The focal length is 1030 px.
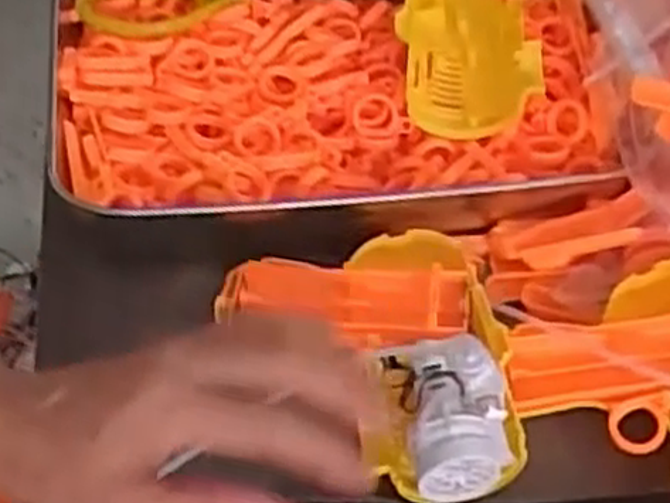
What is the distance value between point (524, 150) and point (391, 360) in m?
0.145

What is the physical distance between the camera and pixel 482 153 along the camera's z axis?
1.716 feet

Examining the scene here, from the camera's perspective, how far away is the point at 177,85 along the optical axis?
21.48 inches

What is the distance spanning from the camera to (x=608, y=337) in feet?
1.534

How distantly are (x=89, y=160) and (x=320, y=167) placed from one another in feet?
0.376

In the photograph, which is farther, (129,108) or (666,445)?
(129,108)

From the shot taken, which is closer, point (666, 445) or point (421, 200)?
point (666, 445)

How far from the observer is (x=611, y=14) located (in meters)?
0.530

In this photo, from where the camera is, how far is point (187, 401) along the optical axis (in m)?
0.371

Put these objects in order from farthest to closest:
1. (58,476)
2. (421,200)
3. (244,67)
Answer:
(244,67)
(421,200)
(58,476)

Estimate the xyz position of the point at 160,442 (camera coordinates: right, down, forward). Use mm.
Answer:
(-61, 67, 369)

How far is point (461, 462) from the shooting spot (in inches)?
16.13

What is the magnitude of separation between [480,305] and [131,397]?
17.7cm

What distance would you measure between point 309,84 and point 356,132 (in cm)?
3.7

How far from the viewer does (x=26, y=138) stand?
165.6 centimetres

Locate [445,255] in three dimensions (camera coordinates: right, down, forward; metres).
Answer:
(0.053, 0.002, 0.491)

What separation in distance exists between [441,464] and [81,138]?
0.795ft

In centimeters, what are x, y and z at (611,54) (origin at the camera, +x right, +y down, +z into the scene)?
(13.9, -9.9, 51.4)

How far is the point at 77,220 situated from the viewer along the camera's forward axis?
1.680 feet

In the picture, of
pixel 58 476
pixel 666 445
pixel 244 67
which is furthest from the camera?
pixel 244 67

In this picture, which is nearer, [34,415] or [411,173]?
[34,415]

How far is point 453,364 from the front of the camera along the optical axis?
17.32 inches
